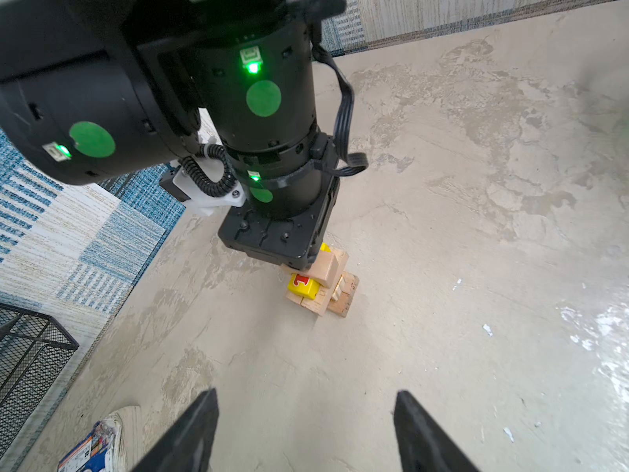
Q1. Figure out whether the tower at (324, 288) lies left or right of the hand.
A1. Right.

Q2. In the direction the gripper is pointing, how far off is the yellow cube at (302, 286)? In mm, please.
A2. ~172 mm.

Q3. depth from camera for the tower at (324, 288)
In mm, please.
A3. ~299 mm.

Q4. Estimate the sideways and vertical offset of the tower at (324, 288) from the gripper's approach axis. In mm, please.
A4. Right 24 mm, then down 104 mm.

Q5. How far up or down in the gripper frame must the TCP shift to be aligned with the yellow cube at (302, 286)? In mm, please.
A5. Down 97 mm.

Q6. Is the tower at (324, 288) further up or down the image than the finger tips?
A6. Up.

